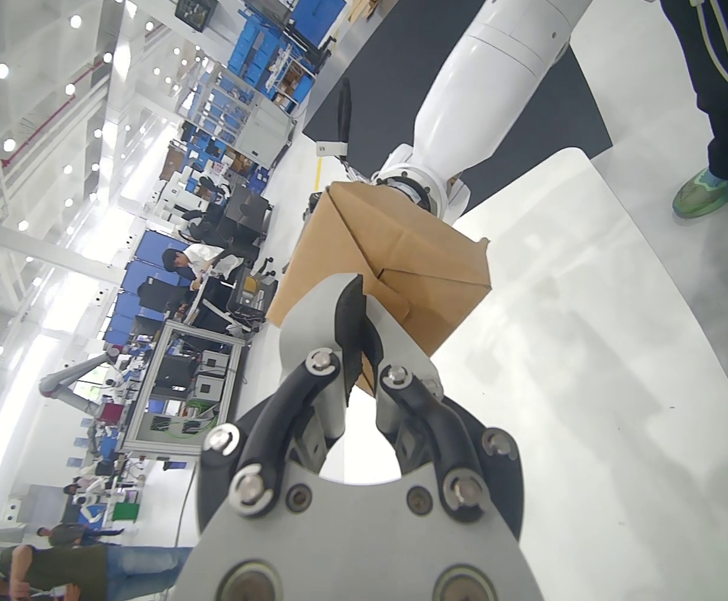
depth reading for the carton located at (398, 251) - 14 centimeters.
distance between the carton located at (398, 251) and the point at (371, 334) - 5 centimeters.
depth at the point at (371, 334) - 11 centimeters.
the point at (239, 37) z-depth - 493 centimeters.
direct distance the point at (239, 37)–the point at (327, 124) - 625 centimeters.
3D dist the point at (175, 536) to the point at (547, 538) - 436 centimeters.
